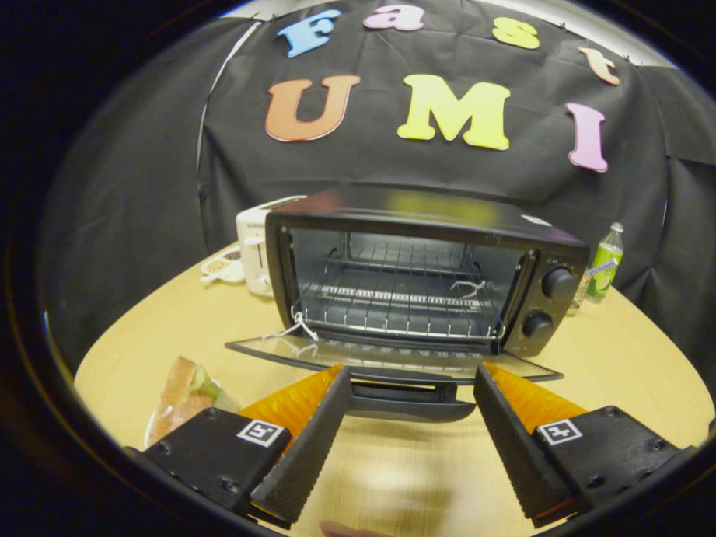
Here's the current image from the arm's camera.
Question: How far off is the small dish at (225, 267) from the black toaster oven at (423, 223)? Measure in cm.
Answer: 45.5

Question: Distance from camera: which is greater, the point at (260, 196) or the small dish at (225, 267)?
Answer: point at (260, 196)

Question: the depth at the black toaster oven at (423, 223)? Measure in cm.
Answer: 20.0

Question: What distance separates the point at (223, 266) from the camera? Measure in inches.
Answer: 19.7

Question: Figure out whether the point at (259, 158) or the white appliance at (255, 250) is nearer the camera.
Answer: white appliance at (255, 250)

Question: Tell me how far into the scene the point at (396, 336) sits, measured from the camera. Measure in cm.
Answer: 27.8

